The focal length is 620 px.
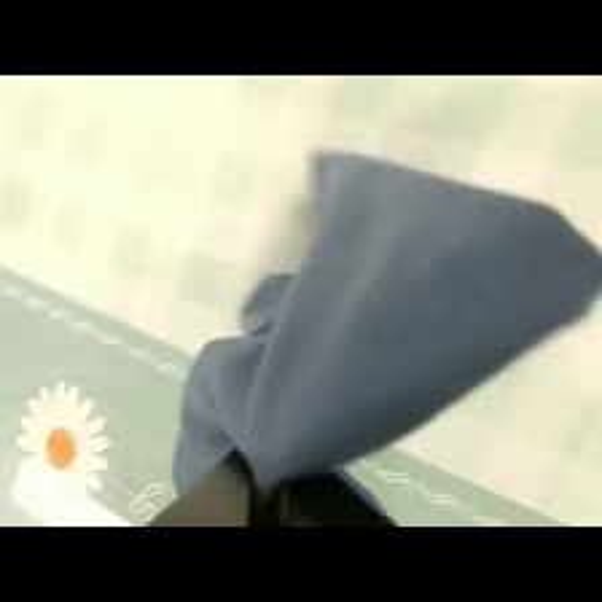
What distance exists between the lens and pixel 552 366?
376 millimetres

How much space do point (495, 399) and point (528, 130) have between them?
0.552 feet

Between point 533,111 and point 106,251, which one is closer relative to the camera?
point 533,111

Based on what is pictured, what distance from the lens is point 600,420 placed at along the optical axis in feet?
1.198

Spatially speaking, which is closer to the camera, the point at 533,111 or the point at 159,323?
the point at 533,111

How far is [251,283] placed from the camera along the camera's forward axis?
0.481m

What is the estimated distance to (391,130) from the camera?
0.422 meters

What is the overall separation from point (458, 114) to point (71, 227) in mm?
354

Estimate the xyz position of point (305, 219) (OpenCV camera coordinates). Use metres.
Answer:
(0.032, -0.085, 0.454)

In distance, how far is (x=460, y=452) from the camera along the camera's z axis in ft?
1.333

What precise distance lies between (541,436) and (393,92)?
24.7 cm

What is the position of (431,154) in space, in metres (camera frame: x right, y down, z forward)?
(0.113, -0.119, 0.409)

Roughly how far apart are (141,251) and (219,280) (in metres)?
0.085

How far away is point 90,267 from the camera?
1.862 feet

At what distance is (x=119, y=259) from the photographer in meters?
0.548

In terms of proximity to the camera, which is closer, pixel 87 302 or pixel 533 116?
pixel 533 116

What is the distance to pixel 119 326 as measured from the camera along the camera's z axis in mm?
552

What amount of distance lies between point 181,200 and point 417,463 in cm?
27.7

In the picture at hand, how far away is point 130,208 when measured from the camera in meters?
0.535

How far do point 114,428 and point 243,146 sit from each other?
0.274 metres

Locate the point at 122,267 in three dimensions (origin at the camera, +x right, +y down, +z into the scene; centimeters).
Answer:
(-12.3, -6.0, 54.7)
